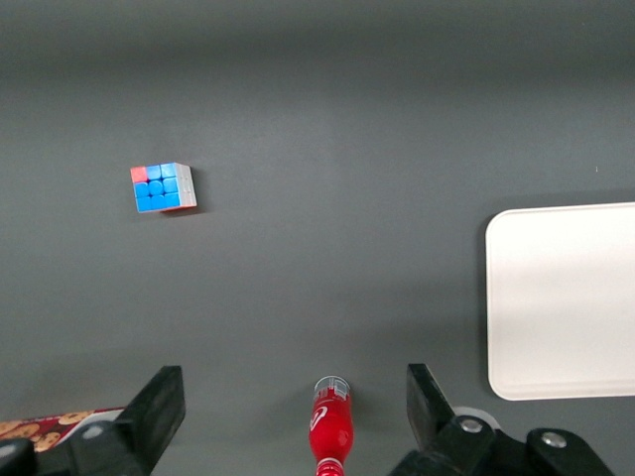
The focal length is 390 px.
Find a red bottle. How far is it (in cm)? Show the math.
Location: (331, 420)
Opposite edges: (310, 425), (351, 425)
Span in pixels = 351 − 310 = 41 px
True span ≈ 4.7 cm
Distance = focal length × true span ÷ span in pixels = 390 × 4.7 ÷ 41 = 44.7 cm
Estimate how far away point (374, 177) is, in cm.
51.4
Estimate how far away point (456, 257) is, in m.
0.52
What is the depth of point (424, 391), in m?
0.12
